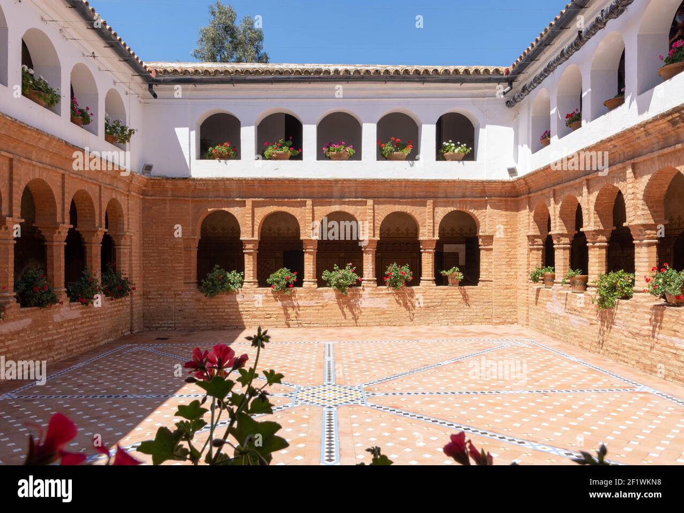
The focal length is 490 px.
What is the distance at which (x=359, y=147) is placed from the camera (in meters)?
17.4

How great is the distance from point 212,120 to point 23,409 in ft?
40.2

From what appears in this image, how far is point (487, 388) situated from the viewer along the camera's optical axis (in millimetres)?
8223

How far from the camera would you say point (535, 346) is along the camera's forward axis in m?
12.0

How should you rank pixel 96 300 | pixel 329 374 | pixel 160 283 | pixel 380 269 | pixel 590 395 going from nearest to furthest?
pixel 590 395 → pixel 329 374 → pixel 96 300 → pixel 160 283 → pixel 380 269

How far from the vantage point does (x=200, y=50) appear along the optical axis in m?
28.2

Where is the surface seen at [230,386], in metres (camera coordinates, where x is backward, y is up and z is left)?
(-1.57, -0.41, 0.35)

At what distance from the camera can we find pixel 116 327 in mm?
13119

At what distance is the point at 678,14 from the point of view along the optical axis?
9.66 m

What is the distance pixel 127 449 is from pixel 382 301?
10270mm

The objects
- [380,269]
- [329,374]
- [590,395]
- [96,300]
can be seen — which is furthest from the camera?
[380,269]

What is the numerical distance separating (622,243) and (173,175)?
44.6 feet

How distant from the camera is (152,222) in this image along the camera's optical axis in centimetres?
1475

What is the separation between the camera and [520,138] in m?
14.6

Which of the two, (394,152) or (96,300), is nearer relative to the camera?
(96,300)

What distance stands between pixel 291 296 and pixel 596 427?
9896 millimetres

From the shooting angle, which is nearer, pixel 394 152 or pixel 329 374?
pixel 329 374

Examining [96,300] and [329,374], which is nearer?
[329,374]

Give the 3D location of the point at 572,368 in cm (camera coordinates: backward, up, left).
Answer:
(-964, -218, -450)

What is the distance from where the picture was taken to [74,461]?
37.8 inches

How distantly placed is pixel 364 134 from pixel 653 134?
792 centimetres

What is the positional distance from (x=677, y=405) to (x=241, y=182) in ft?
38.8

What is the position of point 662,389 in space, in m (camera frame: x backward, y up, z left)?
(-8.10, -2.18, -5.26)
